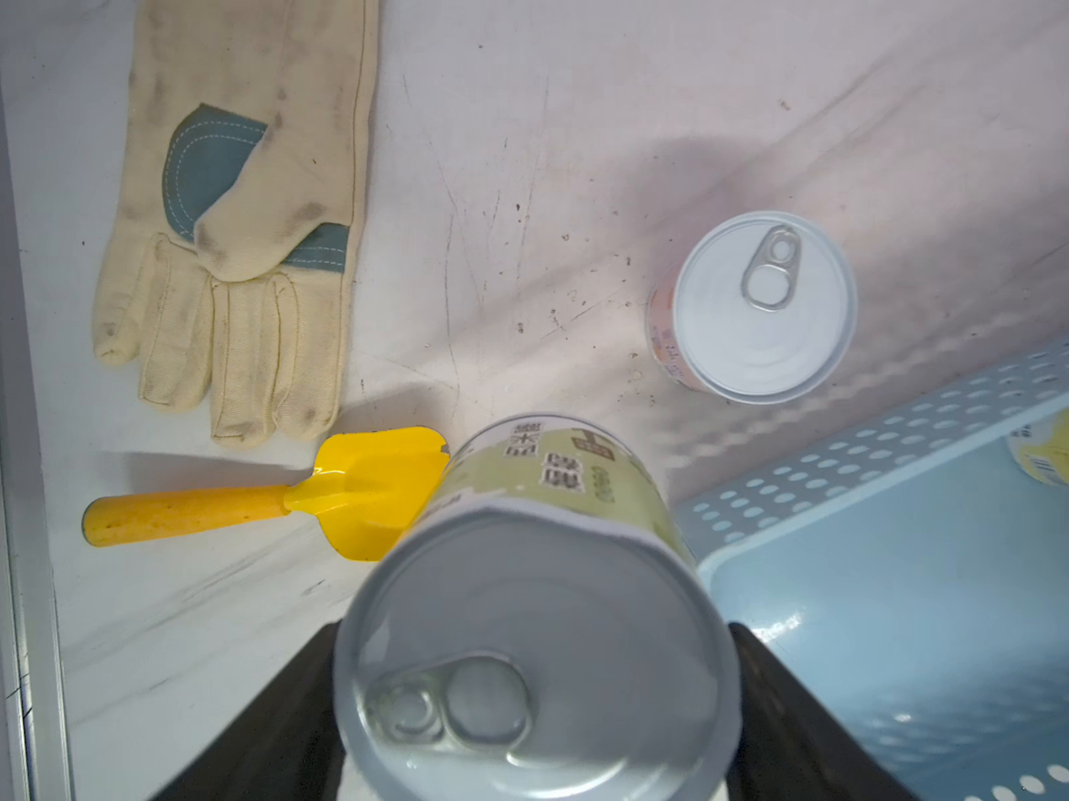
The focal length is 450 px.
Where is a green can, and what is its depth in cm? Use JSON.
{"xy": [534, 645], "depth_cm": 8.3}
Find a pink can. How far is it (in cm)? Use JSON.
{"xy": [763, 306], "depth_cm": 18.9}
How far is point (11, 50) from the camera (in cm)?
25.8
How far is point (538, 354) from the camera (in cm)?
25.4
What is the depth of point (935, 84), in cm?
23.6
